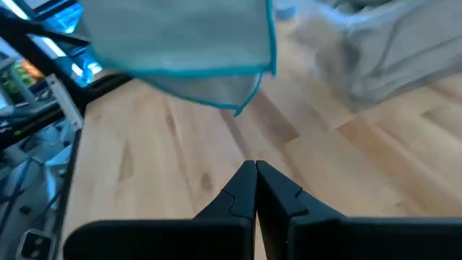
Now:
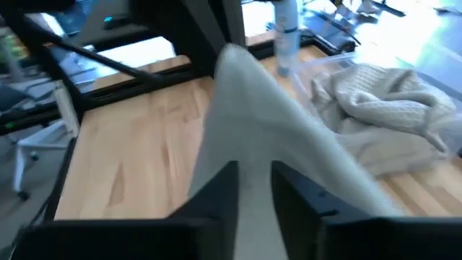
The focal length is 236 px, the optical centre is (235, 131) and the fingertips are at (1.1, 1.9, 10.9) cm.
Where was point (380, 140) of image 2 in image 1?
[414, 7]
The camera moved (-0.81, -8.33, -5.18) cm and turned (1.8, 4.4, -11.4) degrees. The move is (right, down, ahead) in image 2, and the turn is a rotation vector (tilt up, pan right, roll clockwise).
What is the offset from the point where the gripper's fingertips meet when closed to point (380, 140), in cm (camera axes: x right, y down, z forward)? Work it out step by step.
In image 1: (414, 7)
Lens distortion: small
With the camera's turn undone = (414, 7) rotated by (-1.8, -4.4, 11.4) degrees = (403, 56)
Shift in y = 56 − 140 = -84 px
Pixels from centre = 56 − 131 = -75 px
Depth = (focal length × move down − pixels from centre × move ahead) ÷ shift = (236 × (-8.33) − (-75) × (-5.18)) ÷ (-84) = (-1965.88 − 388.5) ÷ (-84) = -2354.38 ÷ (-84) = 28.0 cm
Right of the camera = (x − centre x) × depth ÷ focal length = (380 − 235) × 28.0 ÷ 236 = 17.2 cm
Down from the camera = (y − centre y) × depth ÷ focal length = (140 − 131) × 28.0 ÷ 236 = 1.1 cm
From the fingertips = (right, down, depth) − fingertips = (17.2, 1.1, 28.0) − (1.1, 1.9, 10.9) = (16.1, -0.8, 17.1) cm
Between the fingers? no
